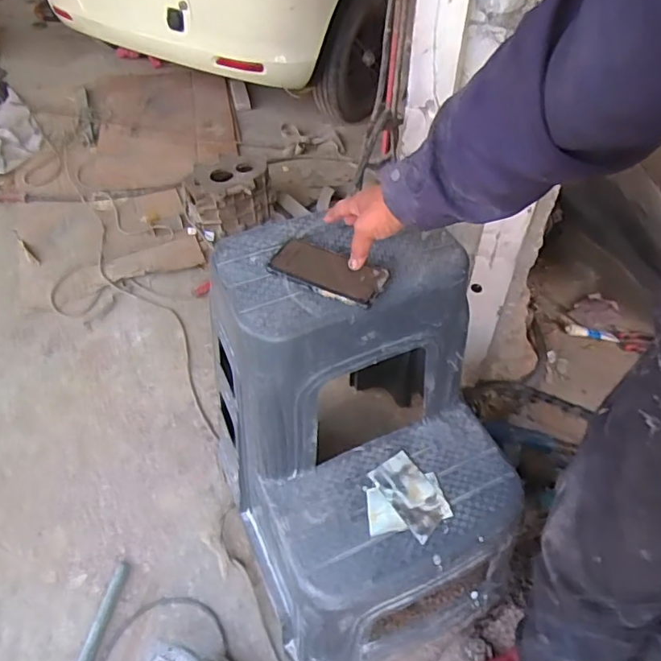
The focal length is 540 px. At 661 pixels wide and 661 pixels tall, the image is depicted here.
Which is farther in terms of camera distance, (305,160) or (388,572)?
(305,160)

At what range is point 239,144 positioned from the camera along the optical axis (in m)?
2.20

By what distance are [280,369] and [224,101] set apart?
2.15 m

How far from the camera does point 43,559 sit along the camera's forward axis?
1.13 m

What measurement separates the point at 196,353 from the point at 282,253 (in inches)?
30.98

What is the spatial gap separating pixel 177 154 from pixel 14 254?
794 millimetres

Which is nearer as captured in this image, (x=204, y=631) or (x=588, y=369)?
(x=204, y=631)

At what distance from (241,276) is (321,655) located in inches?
26.17

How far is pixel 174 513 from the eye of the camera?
1.19 meters

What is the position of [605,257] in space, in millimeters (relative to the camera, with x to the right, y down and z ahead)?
(844, -229, 1652)

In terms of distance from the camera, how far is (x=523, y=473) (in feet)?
4.02

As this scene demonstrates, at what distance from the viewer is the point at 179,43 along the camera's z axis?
1900 millimetres

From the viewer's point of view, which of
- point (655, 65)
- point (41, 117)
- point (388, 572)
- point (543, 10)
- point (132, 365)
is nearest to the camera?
point (655, 65)

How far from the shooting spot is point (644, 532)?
22.49 inches

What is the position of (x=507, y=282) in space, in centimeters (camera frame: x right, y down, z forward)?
(36.1, -10.1, 109.4)

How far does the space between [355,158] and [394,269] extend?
145.4 centimetres

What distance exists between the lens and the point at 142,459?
4.172 ft

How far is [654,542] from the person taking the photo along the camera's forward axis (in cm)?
56.2

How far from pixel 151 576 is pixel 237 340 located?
659 millimetres

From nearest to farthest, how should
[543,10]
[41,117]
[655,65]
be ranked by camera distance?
[655,65] → [543,10] → [41,117]

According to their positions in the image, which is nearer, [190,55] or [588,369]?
[588,369]

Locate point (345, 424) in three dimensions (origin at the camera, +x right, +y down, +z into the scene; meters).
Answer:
(0.037, 0.228, 1.337)

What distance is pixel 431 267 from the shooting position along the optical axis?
0.75 meters
